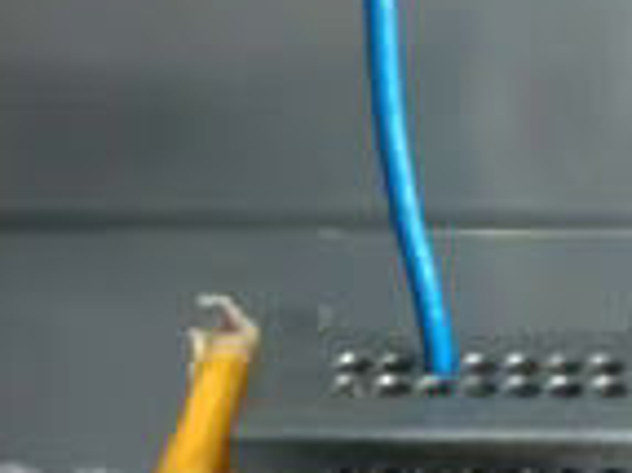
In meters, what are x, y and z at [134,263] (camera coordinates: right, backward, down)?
(-0.035, -0.261, 0.005)

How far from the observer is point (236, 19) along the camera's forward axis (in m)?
0.24

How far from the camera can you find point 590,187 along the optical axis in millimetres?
221

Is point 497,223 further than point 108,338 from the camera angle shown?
No

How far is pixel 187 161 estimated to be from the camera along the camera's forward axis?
0.824 ft

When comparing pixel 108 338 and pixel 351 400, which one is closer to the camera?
pixel 351 400

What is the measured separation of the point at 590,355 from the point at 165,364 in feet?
0.50

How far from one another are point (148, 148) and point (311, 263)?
3.8 centimetres

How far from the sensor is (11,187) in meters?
0.27

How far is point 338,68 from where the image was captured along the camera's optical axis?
0.770ft

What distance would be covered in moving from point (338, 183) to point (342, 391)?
0.401ft

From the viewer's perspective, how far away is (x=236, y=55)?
0.24 meters

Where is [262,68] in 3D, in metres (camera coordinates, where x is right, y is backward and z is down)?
(-0.009, -0.241, -0.030)

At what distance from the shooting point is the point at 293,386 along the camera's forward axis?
0.397 ft

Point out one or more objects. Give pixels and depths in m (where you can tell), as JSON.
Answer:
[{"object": "blue cable", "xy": [395, 95]}, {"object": "grey connector", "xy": [470, 426], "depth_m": 0.113}]

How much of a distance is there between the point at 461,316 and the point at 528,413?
0.12 metres

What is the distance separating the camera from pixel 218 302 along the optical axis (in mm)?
253
